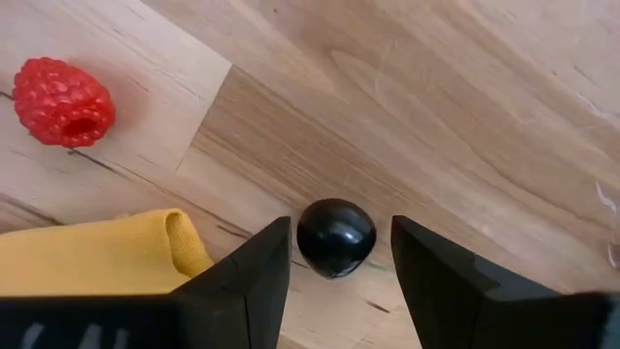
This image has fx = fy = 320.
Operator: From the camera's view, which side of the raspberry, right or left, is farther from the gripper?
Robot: left
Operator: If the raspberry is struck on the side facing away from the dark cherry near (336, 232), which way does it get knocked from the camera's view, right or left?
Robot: right
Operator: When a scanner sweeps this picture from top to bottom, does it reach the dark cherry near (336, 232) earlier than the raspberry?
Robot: no
